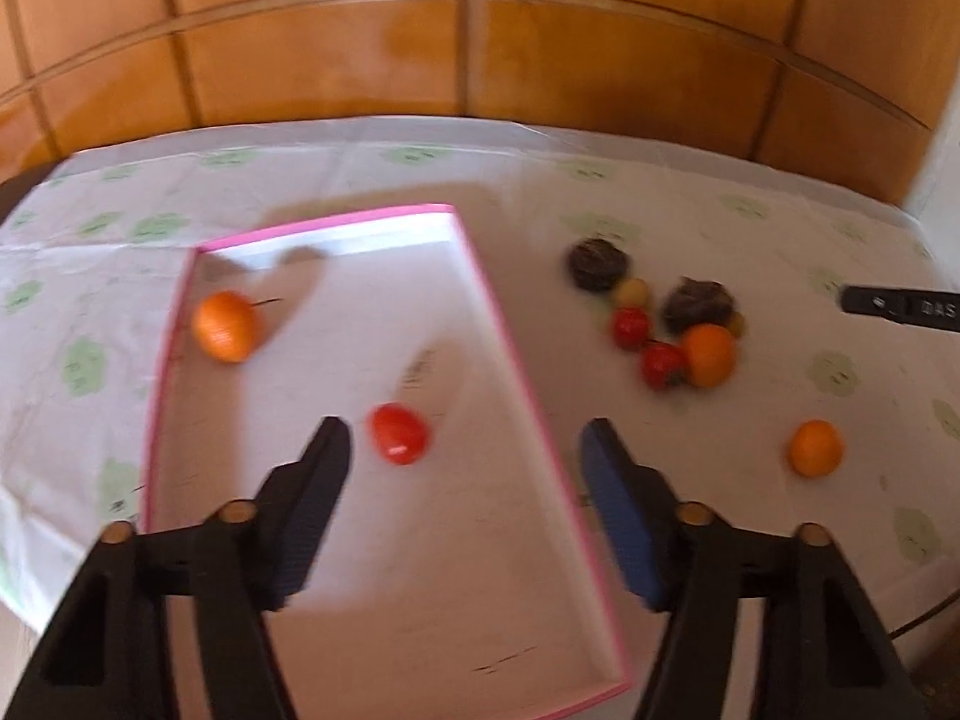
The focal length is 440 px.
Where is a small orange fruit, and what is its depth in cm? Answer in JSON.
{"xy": [225, 322], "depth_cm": 21.5}
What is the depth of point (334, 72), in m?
0.455
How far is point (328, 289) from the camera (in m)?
0.281
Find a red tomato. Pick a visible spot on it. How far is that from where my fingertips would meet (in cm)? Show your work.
Where the fingertips would meet: pixel (463, 421), depth ≈ 13.1 cm
Red tomato: pixel (402, 433), depth ≈ 19.3 cm
Forward = object depth - fingertip depth = 19.3 - 13.1 = 6.2 cm
Right of the fingertips ≈ -2.8 cm
Down from the fingertips ≈ 2.3 cm
Total distance = √(forward² + right² + down²) = √(6.2² + (-2.8)² + 2.3²) = 7.2 cm
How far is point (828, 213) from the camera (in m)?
0.408
